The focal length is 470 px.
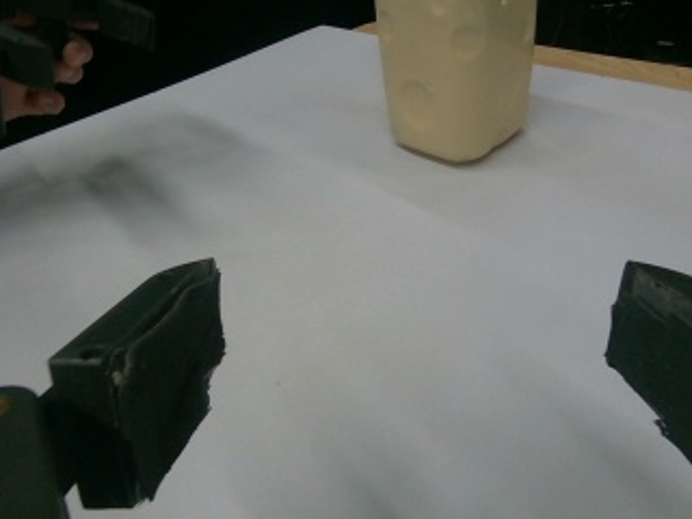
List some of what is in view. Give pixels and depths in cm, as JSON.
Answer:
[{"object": "cup", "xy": [459, 70], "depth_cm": 27.3}]

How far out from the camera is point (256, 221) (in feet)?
1.03

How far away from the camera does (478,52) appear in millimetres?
268

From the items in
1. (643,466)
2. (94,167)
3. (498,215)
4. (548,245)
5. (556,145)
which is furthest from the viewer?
(94,167)

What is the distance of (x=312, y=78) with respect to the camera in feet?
1.62

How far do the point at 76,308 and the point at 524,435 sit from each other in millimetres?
249

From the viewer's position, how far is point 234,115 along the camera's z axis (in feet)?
1.50

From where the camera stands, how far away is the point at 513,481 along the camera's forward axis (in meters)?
0.16

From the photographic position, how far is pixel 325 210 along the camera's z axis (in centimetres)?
30.9

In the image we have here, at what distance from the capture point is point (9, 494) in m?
0.05

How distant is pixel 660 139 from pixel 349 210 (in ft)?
0.71

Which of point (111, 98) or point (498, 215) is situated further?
point (111, 98)

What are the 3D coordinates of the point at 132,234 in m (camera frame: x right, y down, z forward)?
(-0.145, -0.017, 0.327)

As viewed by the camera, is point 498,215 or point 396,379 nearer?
point 396,379

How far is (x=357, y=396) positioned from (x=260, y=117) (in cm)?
31.7

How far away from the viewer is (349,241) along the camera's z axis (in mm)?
280

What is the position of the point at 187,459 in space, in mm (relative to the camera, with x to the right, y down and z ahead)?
(-64, 81, 193)

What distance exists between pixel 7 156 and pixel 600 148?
533 mm
